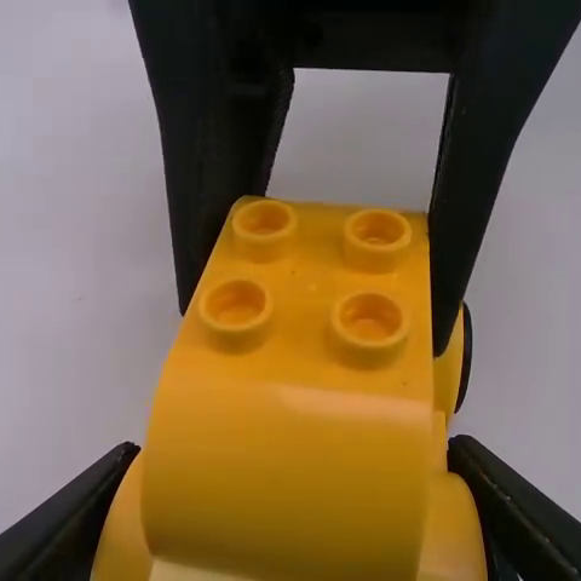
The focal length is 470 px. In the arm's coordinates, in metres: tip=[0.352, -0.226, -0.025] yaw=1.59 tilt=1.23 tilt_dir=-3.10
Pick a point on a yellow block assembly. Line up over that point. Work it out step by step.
Yellow block assembly: at (285, 478)
Spot straight below the gripper: (297, 466)
Gap right in the picture ≈ 0.002 m
Gap up in the picture ≈ -0.018 m
Picture right, in the arm's axes = (cos(yaw), sin(yaw)) = (cos(1.59), sin(1.59)) = (-0.019, 1.000)
Picture up, in the arm's axes = (-sin(yaw), cos(yaw)) = (-1.000, -0.019)
Move = gap right × picture right + gap up × picture up = 0.002 × (-0.019, 1.000) + (-0.018) × (-1.000, -0.019) = (0.018, 0.002) m
Target = tip + move = (0.352, -0.226) + (0.018, 0.002) = (0.370, -0.224) m
Length of the move = √(0.018² + 0.002²) = 0.018 m
Lined up before the move (within 0.02 m)? 0.018 < 0.02, so yes
